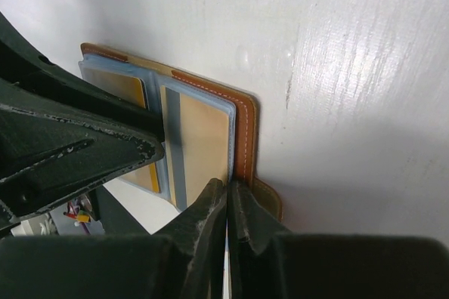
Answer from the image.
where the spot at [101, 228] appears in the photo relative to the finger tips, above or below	below
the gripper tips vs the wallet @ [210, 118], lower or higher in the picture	lower
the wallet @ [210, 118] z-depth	14.2 cm
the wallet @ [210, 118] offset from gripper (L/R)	left: 0.8 cm
